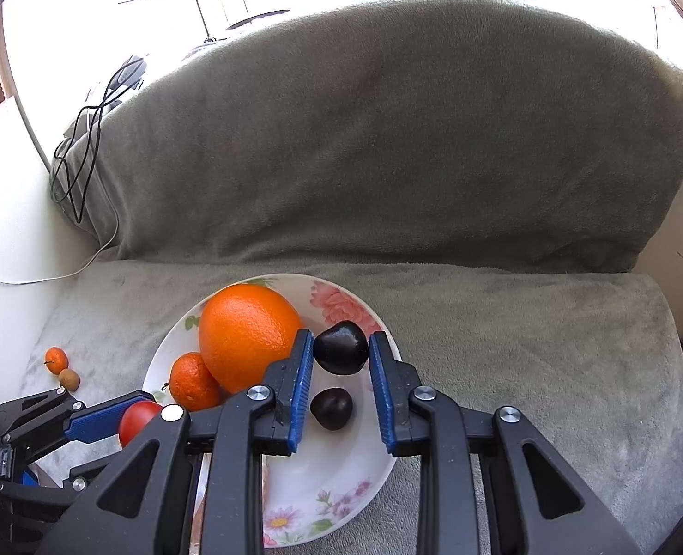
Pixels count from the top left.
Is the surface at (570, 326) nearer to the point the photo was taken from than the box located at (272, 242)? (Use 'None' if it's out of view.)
None
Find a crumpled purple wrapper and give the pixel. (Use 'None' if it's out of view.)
None
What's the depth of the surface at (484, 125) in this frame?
5.5 inches
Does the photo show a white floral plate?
yes
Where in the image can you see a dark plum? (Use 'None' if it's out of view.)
(331, 408)
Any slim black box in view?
no
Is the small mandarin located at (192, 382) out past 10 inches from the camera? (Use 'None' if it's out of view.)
no
